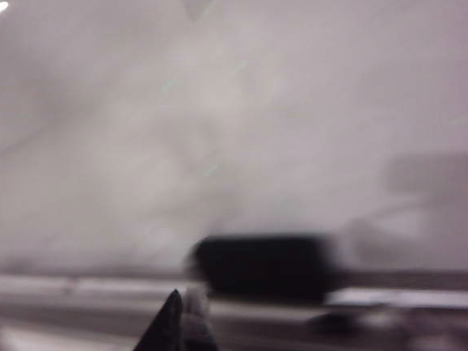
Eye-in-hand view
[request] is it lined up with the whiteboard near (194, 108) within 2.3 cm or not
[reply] Nope
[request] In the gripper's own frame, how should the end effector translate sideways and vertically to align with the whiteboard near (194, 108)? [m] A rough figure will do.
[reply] In the gripper's own frame, pointing the fingers straight at the whiteboard near (194, 108) calls for a shift of 0.01 m to the left and 0.04 m down.
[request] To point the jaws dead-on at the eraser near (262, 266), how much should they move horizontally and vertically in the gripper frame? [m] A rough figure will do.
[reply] The alignment correction needed for the eraser near (262, 266) in the gripper frame is 0.05 m to the right and 0.20 m down.
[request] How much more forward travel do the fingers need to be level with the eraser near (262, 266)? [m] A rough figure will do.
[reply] The along-axis distance from the fingertips to the eraser near (262, 266) works out to 0.19 m.
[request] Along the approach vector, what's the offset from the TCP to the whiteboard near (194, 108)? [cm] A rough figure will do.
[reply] Moving straight along its axis, the tool tip reaches the level of the whiteboard near (194, 108) after 22 cm.
